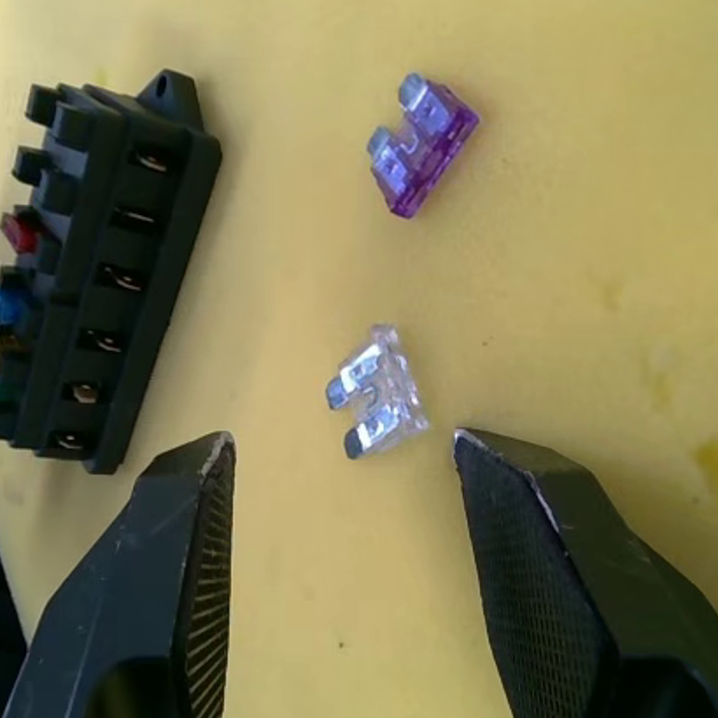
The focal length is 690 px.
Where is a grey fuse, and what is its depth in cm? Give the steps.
Pixel: (375, 393)
Opposite edges: (358, 354), (390, 445)
Apparent size = sqrt((390 - 358)^2 + (445 - 354)^2) = 96 px
True size ≈ 1.6 cm
Depth = focal length * true size / apparent size = 690 * 1.6 / 96 = 11.5 cm
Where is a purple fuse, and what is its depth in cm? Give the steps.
Pixel: (422, 144)
Opposite edges: (382, 190), (449, 90)
Apparent size = sqrt((449 - 382)^2 + (190 - 90)^2) = 120 px
True size ≈ 1.8 cm
Depth = focal length * true size / apparent size = 690 * 1.8 / 120 = 10.3 cm
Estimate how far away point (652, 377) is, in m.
0.081
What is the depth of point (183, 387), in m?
0.175
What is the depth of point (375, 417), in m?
0.113
